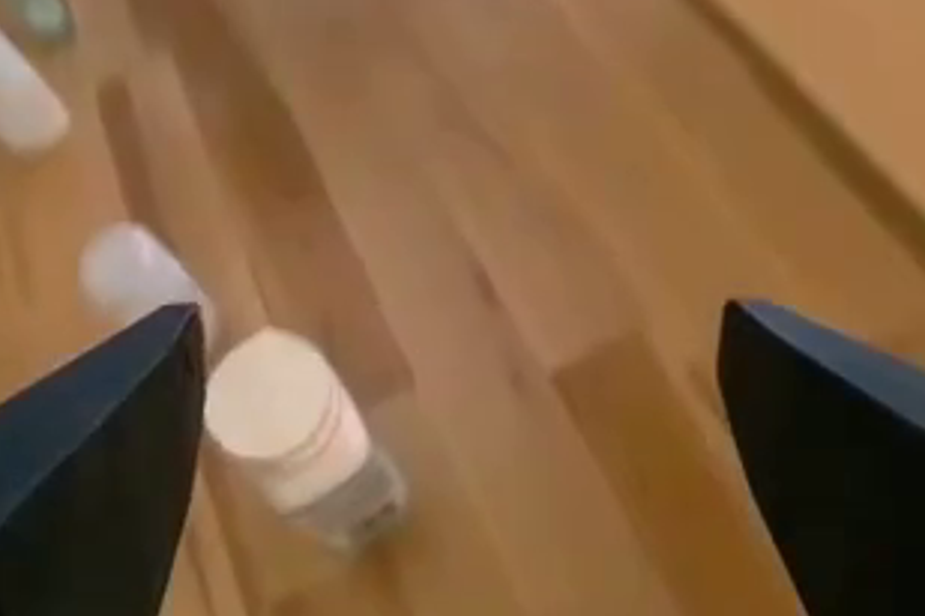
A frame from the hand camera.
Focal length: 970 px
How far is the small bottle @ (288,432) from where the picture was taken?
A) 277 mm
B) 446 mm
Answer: A
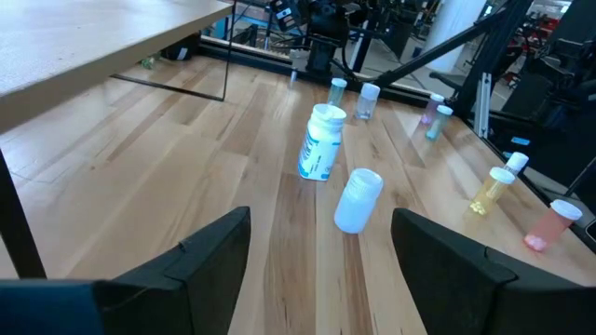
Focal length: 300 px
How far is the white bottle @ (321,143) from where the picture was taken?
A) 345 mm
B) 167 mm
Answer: A
